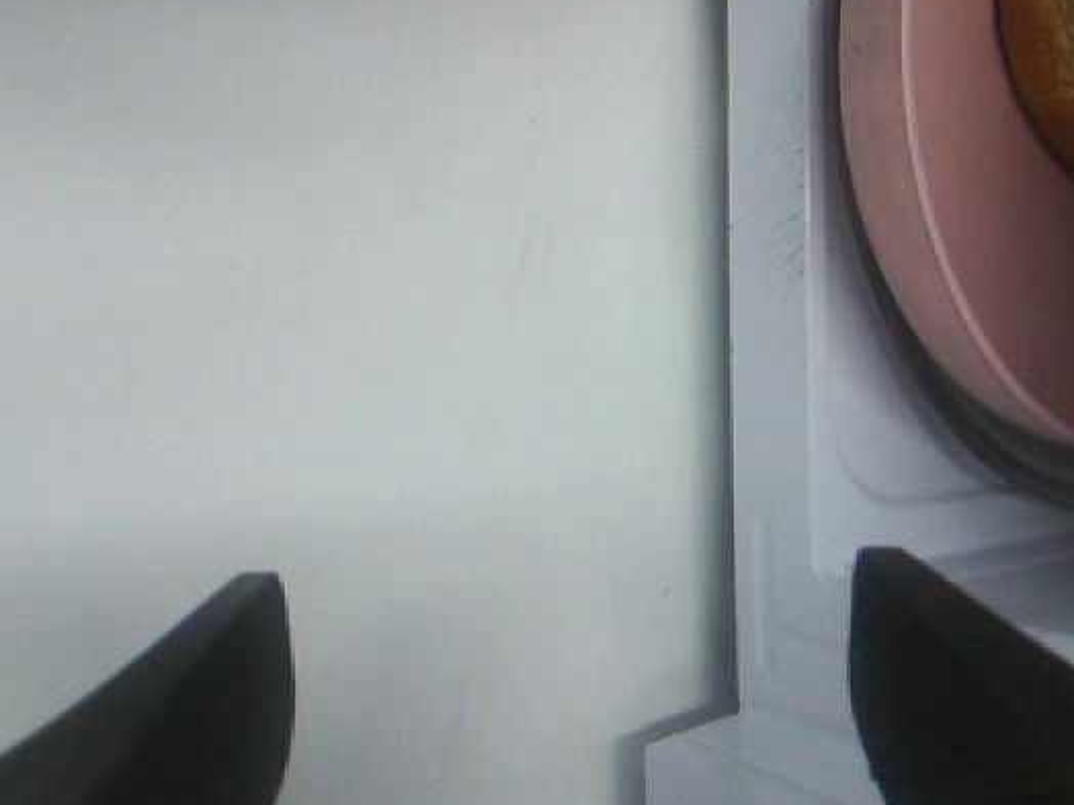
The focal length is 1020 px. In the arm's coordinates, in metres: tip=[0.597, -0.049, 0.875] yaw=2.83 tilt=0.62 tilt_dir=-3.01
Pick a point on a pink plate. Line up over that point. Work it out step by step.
Pink plate: pixel (1056, 289)
Where the gripper would land: (230, 451)
Gap right in the image ≈ 0.231 m
Gap up in the image ≈ 0.033 m
Image right, in the arm's axes = (cos(yaw), sin(yaw)) = (cos(2.83), sin(2.83)) = (-0.952, 0.307)
Image up, in the arm's axes = (-sin(yaw), cos(yaw)) = (-0.307, -0.952)
Move = gap right × image right + gap up × image up = 0.231 × (-0.952, 0.307) + 0.033 × (-0.307, -0.952) = (-0.230, 0.040) m
Goal = tip + move = (0.597, -0.049) + (-0.230, 0.040) = (0.367, -0.009) m
Length of the move = √((-0.230)² + 0.040²) = 0.233 m
Lined up before the move (within 0.02 m)? 0.233 ≥ 0.02, so no
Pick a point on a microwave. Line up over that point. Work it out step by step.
Microwave: pixel (1046, 574)
Where the gripper would land: (230, 451)
Gap right in the image ≈ 0.220 m
Gap up in the image ≈ -0.050 m
Image right, in the arm's axes = (cos(yaw), sin(yaw)) = (cos(2.83), sin(2.83)) = (-0.952, 0.307)
Image up, in the arm's axes = (-sin(yaw), cos(yaw)) = (-0.307, -0.952)
Move = gap right × image right + gap up × image up = 0.220 × (-0.952, 0.307) + (-0.050) × (-0.307, -0.952) = (-0.194, 0.115) m
Goal = tip + move = (0.597, -0.049) + (-0.194, 0.115) = (0.403, 0.066) m
Length of the move = √((-0.194)² + 0.115²) = 0.226 m
Lined up before the move (within 0.02 m)? 0.226 ≥ 0.02, so no
